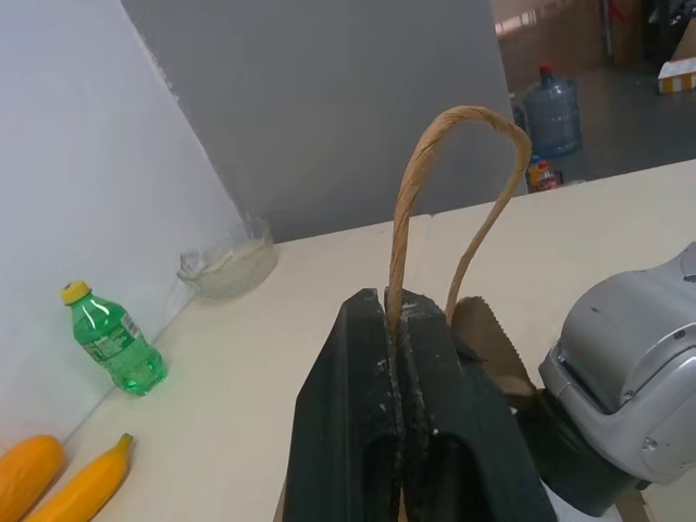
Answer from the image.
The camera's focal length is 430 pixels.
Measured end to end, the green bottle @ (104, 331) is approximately 16.1 cm.
